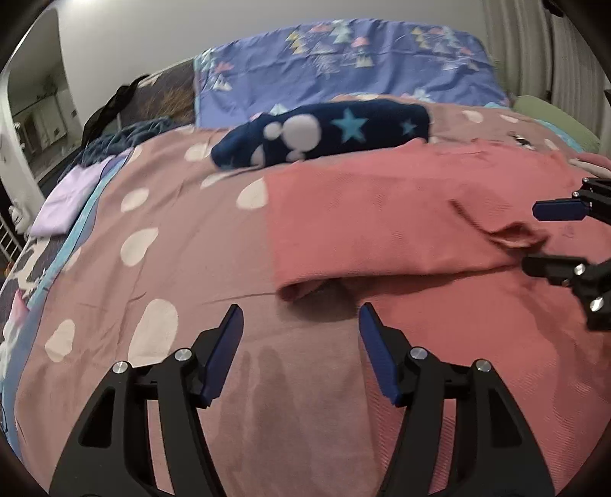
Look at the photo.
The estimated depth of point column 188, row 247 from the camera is 8.7 inches.
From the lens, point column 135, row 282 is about 8.4 inches away.
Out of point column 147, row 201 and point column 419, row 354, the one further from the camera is point column 147, row 201.
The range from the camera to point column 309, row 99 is 30.9 inches.
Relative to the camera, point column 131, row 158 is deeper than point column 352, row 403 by 13.8 inches.
